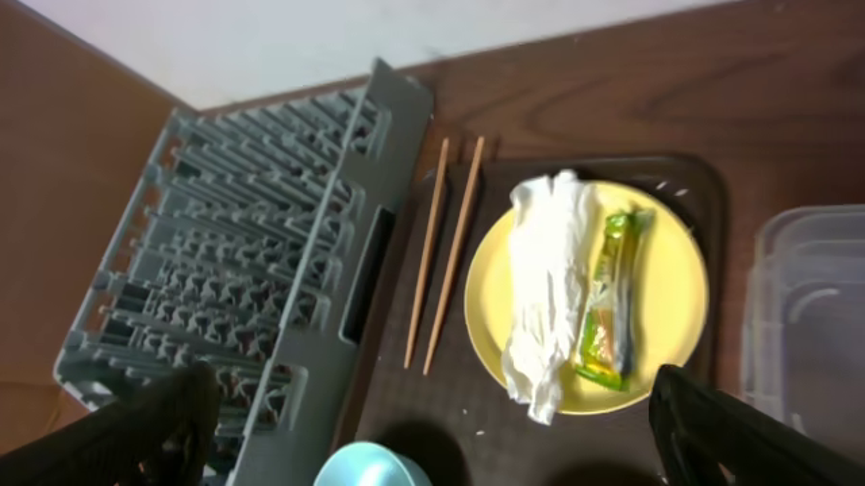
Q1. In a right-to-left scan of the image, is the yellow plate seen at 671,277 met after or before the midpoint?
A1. Before.

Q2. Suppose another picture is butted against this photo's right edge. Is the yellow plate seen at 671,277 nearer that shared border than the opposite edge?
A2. Yes.

